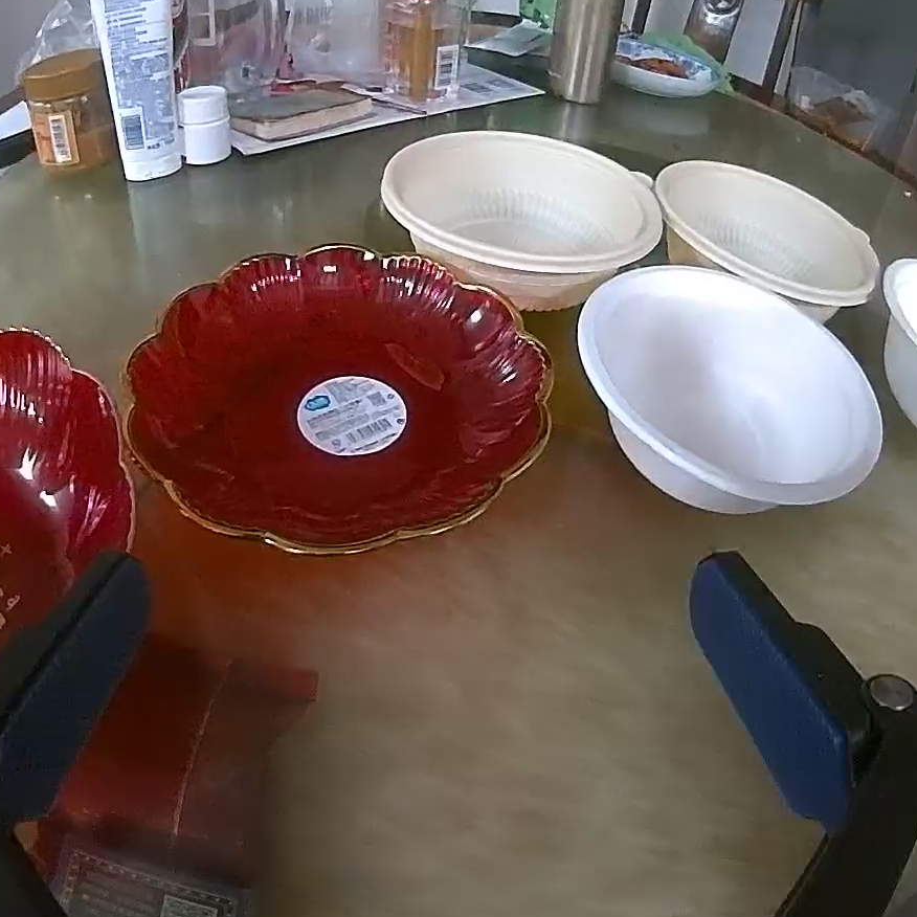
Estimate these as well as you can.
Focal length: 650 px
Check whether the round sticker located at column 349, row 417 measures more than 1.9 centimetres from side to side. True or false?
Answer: true
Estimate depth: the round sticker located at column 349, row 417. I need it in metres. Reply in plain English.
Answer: From where the picture was taken, the round sticker located at column 349, row 417 is about 0.250 metres away.
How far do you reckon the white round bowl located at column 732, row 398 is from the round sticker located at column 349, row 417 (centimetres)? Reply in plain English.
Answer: A string stretched from the white round bowl located at column 732, row 398 to the round sticker located at column 349, row 417 would measure 17.1 centimetres.
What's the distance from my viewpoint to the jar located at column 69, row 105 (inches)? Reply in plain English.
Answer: The camera is separated from the jar located at column 69, row 105 by 14.4 inches.
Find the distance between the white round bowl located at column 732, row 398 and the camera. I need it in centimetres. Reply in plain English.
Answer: The camera sees the white round bowl located at column 732, row 398 at a depth of 26.9 centimetres.
